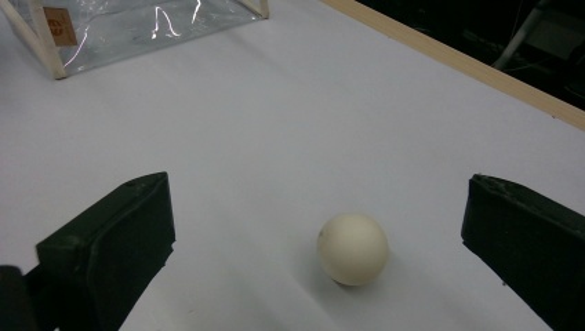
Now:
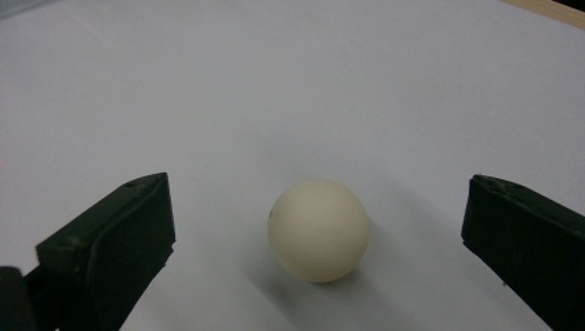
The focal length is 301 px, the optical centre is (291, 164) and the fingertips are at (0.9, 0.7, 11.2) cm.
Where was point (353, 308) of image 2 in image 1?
[374, 307]
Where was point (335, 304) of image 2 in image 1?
[360, 305]
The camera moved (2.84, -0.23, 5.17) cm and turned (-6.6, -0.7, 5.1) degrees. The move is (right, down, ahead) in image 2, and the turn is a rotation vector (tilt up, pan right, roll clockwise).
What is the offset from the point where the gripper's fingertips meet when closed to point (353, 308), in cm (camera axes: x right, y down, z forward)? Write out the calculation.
Match in image 1: (374, 307)
Lens distortion: small
With the camera's turn undone = (374, 307) rotated by (6.6, 0.7, -5.1) degrees = (385, 259)
Disparity in y = 259 - 308 = -49 px
Pixels from centre = 259 - 164 = 95 px
Depth = (focal length * move down - pixels from centre * move ahead) / disparity = (301 * (-0.23) - 95 * 5.17) / (-49) = (-69.23 - 491.15) / (-49) = -560.38 / (-49) = 11.4 cm
Right of the camera = (x - centre x) * depth / focal length = (353 - 291) * 11.4 / 301 = 2.3 cm
Down from the camera = (y - centre y) * depth / focal length = (308 - 164) * 11.4 / 301 = 5.5 cm
From the fingertips = (right, down, depth) - fingertips = (2.3, 5.5, 11.4) - (0.9, 0.7, 11.2) = (1.4, 4.8, 0.2) cm
Between the fingers? no
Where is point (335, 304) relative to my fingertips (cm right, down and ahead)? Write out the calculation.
Match in image 1: (360, 305)
Lens distortion: small
With the camera's turn undone = (360, 305) rotated by (6.6, 0.7, -5.1) degrees = (371, 259)
Disparity in y = 259 - 304 = -45 px
Pixels from centre = 259 - 164 = 95 px
Depth = (focal length * move down - pixels from centre * move ahead) / disparity = (301 * (-0.23) - 95 * 5.17) / (-45) = (-69.23 - 491.15) / (-45) = -560.38 / (-45) = 12.5 cm
Right of the camera = (x - centre x) * depth / focal length = (335 - 291) * 12.5 / 301 = 1.8 cm
Down from the camera = (y - centre y) * depth / focal length = (304 - 164) * 12.5 / 301 = 5.8 cm
From the fingertips = (right, down, depth) - fingertips = (1.8, 5.8, 12.5) - (0.9, 0.7, 11.2) = (0.9, 5.1, 1.3) cm
Between the fingers? no
